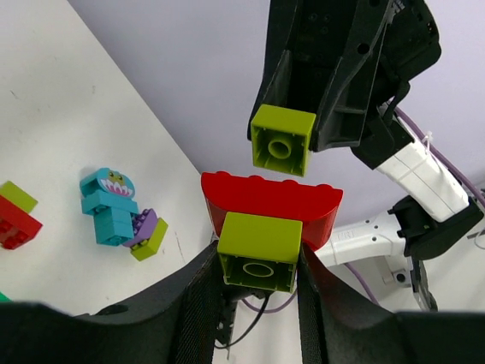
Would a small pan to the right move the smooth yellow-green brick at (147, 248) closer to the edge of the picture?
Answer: Yes
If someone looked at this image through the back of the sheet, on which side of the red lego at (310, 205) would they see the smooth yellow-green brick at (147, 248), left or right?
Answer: Right
